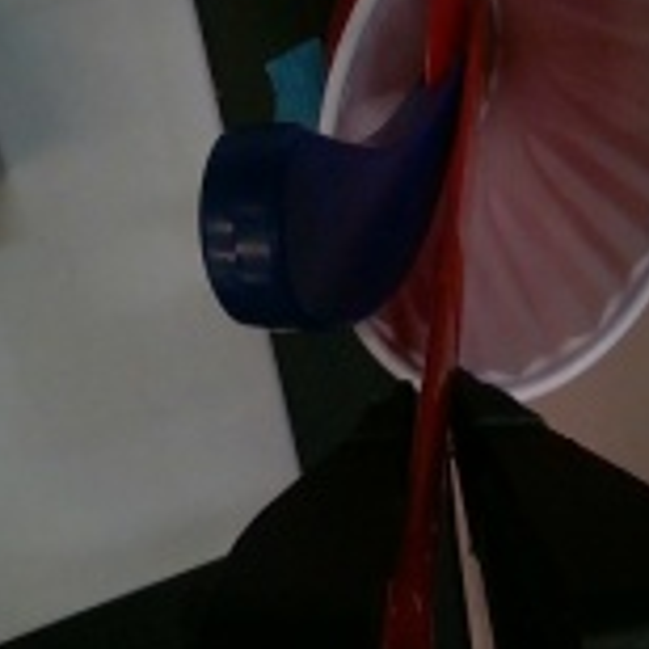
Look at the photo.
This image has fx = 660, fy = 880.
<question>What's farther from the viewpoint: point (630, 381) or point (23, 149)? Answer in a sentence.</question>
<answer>Of the pair point (630, 381) and point (23, 149), the one farther out is point (630, 381).</answer>
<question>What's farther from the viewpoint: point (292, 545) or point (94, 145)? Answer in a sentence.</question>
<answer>Of the pair point (292, 545) and point (94, 145), the one farther out is point (94, 145).</answer>
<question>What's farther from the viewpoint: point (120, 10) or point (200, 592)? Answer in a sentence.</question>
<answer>Of the pair point (120, 10) and point (200, 592), the one farther out is point (200, 592).</answer>
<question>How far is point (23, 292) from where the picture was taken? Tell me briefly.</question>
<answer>The camera depth at point (23, 292) is 10.6 inches.</answer>
